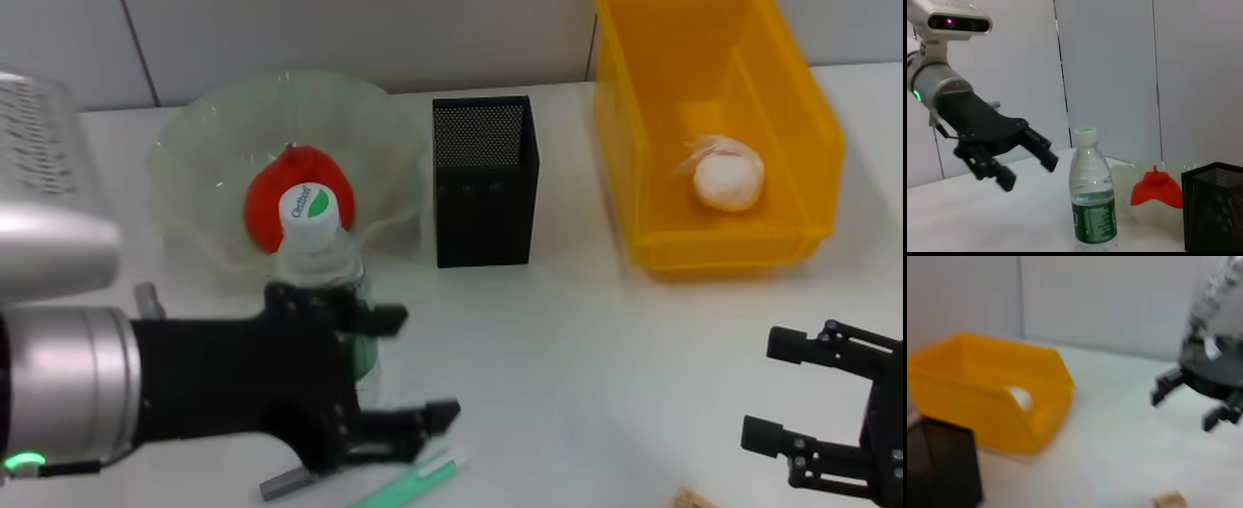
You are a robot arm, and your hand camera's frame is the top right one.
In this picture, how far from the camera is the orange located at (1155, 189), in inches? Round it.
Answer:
It's about 21in away.
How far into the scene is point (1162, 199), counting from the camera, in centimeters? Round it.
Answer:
About 51cm.
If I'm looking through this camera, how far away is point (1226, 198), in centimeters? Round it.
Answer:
Around 36cm.
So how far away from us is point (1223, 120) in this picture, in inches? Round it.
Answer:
23in or so.
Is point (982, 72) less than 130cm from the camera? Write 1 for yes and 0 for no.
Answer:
1
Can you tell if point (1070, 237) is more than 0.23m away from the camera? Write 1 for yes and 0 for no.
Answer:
1
